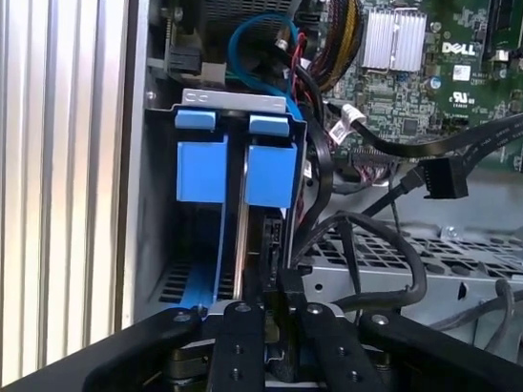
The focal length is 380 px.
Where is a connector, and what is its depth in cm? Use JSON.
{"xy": [445, 176], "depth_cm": 12.3}
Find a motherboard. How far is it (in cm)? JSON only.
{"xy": [479, 72], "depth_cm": 29.2}
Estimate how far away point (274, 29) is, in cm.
22.1
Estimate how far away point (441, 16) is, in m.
0.29
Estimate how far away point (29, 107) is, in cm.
31.1
